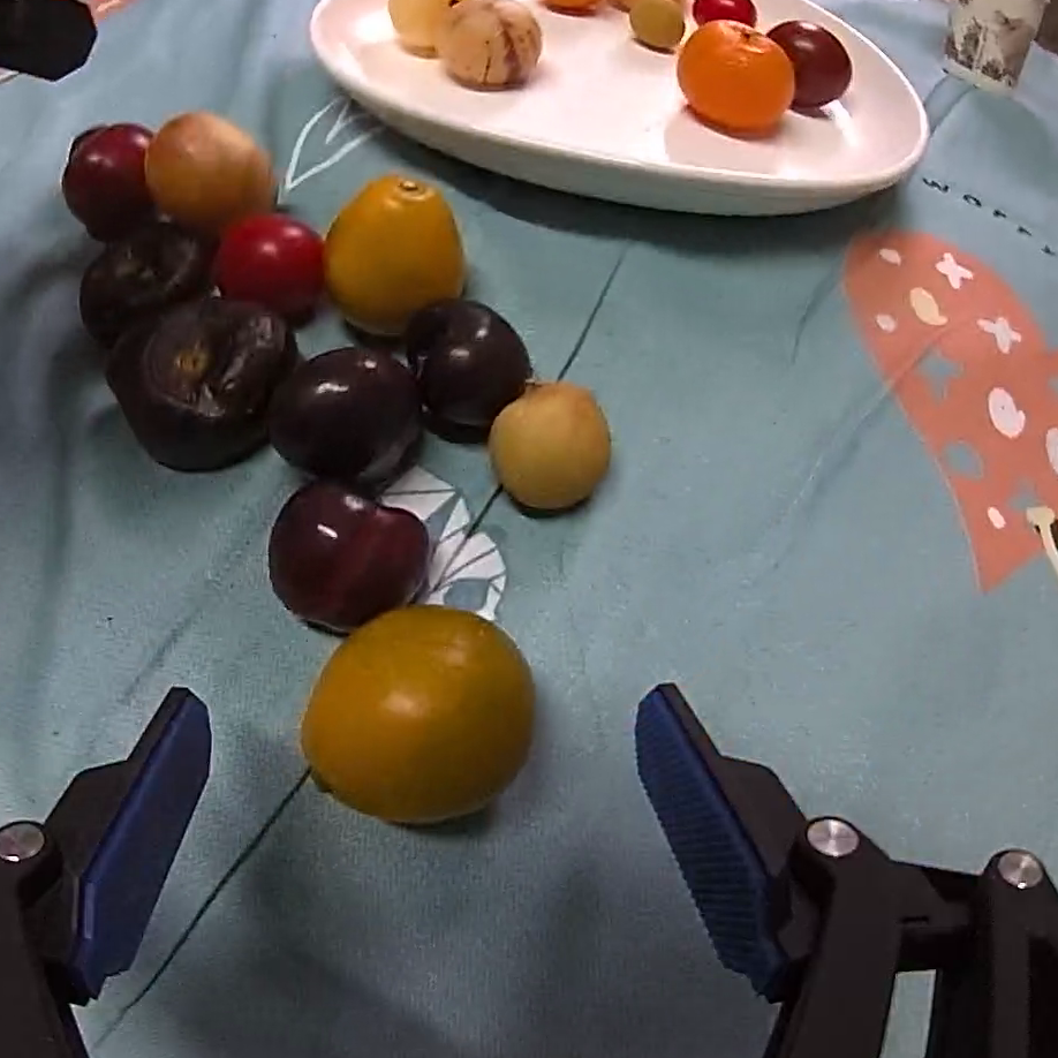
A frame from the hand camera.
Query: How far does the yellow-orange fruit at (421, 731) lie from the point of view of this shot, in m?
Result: Estimated at 0.106m.
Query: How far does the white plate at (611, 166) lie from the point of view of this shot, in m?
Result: Estimated at 0.168m.
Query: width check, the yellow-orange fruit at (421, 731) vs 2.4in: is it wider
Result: no
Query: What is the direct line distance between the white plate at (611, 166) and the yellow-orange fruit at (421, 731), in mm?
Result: The distance is about 149mm.
